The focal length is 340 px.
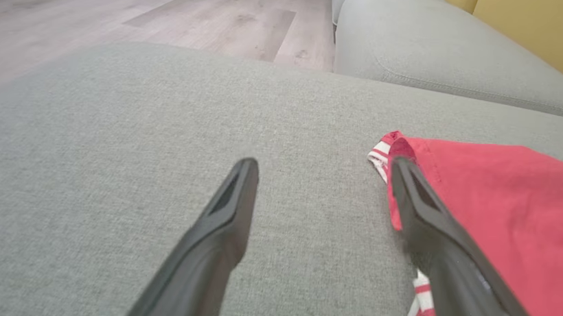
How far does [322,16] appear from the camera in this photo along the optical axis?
7.510ft

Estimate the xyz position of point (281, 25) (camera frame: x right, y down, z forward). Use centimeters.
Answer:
(-0.1, -79.1, 195.9)

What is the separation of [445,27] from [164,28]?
1.283 metres

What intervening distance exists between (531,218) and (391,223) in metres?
0.097

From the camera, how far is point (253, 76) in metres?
0.416

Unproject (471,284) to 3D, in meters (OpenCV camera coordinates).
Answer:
(0.037, 0.025, 0.062)

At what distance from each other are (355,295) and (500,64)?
715mm

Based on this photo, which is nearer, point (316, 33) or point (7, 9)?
point (7, 9)

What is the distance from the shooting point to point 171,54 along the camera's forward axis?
453 millimetres

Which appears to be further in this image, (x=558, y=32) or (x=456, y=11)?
(x=456, y=11)

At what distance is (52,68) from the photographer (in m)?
0.394

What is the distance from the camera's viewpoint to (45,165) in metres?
0.256

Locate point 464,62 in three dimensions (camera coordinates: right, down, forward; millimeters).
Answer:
(390, -206, 663)

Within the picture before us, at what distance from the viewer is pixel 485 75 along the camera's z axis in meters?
0.637

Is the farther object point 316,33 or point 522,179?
point 316,33

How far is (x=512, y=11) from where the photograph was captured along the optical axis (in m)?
1.118

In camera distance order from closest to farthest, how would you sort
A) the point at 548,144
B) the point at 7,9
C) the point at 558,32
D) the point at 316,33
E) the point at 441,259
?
the point at 441,259, the point at 548,144, the point at 558,32, the point at 7,9, the point at 316,33

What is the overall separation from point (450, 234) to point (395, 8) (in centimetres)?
113.0

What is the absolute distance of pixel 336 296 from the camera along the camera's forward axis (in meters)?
0.193

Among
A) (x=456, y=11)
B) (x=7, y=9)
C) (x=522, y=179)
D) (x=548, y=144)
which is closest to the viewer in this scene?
(x=522, y=179)

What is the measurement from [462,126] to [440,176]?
6.95 inches

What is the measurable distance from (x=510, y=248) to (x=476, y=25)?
1126 millimetres

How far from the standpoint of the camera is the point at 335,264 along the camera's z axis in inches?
8.19
